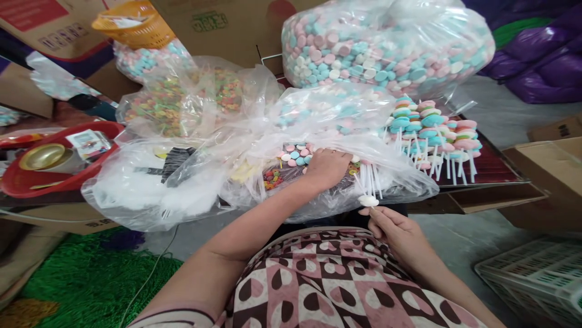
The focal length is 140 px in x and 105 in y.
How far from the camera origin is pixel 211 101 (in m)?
0.41

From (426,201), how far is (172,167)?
92.0cm

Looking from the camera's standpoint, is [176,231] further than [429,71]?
Yes

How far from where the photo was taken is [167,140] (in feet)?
1.06

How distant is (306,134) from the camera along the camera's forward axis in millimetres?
302

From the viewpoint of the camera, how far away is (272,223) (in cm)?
24.2

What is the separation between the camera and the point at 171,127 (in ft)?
1.52

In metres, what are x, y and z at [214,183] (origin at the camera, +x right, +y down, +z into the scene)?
(-0.166, 0.057, 0.318)

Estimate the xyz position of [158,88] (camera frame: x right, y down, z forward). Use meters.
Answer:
(-0.398, -0.303, 0.434)

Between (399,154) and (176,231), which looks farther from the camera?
(176,231)

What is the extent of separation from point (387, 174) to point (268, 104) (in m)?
0.38

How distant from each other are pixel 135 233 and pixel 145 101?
1202 mm

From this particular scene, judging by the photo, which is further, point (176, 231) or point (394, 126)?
point (176, 231)

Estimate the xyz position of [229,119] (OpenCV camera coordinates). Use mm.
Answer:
(-200, -197, 476)

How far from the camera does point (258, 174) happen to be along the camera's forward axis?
344 mm

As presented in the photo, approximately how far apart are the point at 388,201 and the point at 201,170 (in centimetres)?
44.4

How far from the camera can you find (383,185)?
12.02 inches

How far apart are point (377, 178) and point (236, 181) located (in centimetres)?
33.4

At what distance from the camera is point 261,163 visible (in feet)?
1.16

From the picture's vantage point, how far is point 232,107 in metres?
0.49

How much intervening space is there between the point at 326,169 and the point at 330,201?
9.9 cm
